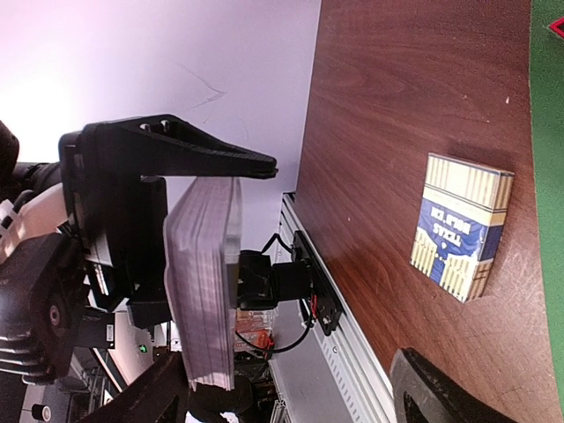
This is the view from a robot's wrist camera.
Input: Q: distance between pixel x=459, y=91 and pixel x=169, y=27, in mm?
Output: About 446 mm, straight-line.
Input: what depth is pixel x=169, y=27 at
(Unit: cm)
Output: It's about 40.7 cm away.
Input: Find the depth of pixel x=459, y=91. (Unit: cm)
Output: 18.6 cm from the camera.
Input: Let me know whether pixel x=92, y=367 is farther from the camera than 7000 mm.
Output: No.
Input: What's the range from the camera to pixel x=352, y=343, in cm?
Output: 35.9 cm, roughly.
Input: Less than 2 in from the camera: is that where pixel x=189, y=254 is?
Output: No.
